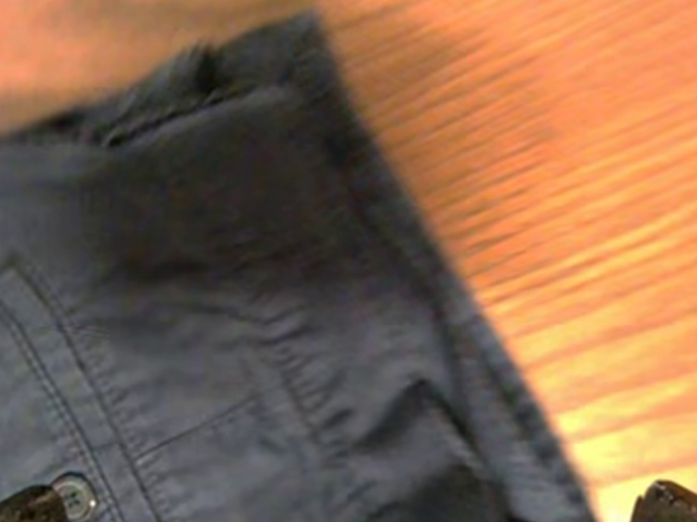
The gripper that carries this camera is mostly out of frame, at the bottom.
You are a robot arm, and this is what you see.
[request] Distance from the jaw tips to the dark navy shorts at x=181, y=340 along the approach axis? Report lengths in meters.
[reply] 0.115 m.
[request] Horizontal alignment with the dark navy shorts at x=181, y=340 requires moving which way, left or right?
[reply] Left.
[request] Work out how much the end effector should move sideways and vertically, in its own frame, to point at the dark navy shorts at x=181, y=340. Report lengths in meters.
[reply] 0.060 m to the left / 0.033 m down.
